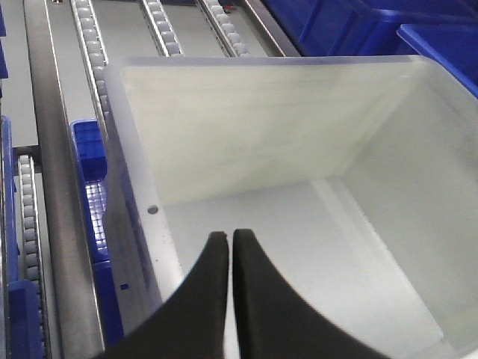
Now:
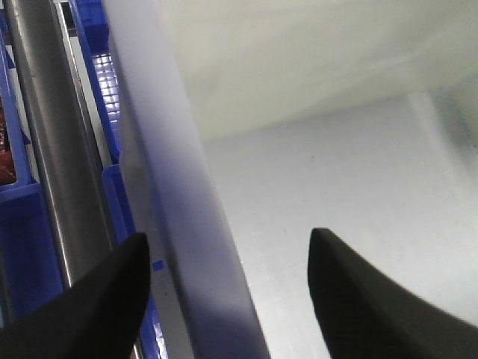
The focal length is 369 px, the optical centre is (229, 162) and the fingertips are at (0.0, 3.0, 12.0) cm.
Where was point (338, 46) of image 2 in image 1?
[236, 135]
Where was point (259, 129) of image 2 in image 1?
[204, 199]
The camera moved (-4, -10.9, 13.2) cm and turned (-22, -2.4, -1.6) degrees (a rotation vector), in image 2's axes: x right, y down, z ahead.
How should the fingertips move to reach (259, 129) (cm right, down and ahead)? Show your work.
In image 1: (204, 199)
Lens distortion: small
Corrected for the turn = (204, 199) rotated by (22, 2.4, 1.6) degrees = (220, 54)
Shift in y = 54 - 129 = -75 px
Pixels from centre = 54 - 162 = -108 px
Depth = (focal length * move down - pixels from centre * move ahead) / shift = (369 * (-10.9) - (-108) * 13.2) / (-75) = (-4022.1 - (-1425.6)) / (-75) = -2596.5 / (-75) = 34.6 cm
Right of the camera = (x - centre x) * depth / focal length = (259 - 229) * 34.6 / 369 = 2.8 cm
Down from the camera = (y - centre y) * depth / focal length = (129 - 162) * 34.6 / 369 = -3.1 cm
Offset = (right, down, depth) - fingertips = (2.8, -3.1, 34.6) - (0.0, 3.0, 12.0) = (2.8, -6.1, 22.6) cm
Is that point where the fingertips would close? no
